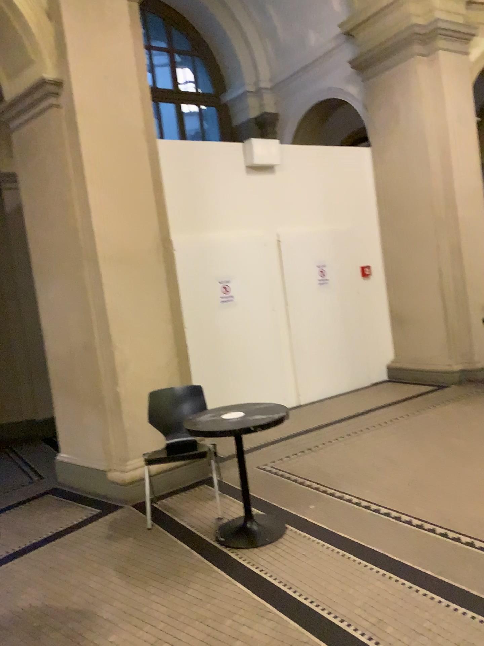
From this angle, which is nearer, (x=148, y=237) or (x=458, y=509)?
(x=458, y=509)

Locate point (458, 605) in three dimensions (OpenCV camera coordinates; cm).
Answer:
(94, 125, 232)

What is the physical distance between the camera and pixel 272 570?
281cm

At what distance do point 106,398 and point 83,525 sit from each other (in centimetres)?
93

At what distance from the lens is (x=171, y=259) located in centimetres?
454

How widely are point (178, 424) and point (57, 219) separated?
190 centimetres

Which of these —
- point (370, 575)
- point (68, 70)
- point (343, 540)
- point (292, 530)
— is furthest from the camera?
point (68, 70)

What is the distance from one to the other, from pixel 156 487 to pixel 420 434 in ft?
7.64

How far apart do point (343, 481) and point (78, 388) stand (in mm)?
2215

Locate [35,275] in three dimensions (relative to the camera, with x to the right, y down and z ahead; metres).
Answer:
(-1.74, -0.35, 4.54)

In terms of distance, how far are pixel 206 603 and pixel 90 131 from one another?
3.27 m

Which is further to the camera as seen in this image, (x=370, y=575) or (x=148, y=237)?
(x=148, y=237)

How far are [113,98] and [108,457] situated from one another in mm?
2784

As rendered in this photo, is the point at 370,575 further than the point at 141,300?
No

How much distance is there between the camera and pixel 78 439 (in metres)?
4.46

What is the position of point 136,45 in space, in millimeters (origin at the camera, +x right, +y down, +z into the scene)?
(-831, -2145, 4254)

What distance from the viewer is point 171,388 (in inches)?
163

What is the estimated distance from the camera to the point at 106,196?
4109 millimetres

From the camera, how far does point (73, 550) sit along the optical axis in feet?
10.9

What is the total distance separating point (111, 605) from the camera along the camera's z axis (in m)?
2.67

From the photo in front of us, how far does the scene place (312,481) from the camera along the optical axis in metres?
3.93

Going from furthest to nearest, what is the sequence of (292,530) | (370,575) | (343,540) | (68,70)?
(68,70) > (292,530) > (343,540) > (370,575)

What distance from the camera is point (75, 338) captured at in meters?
4.33
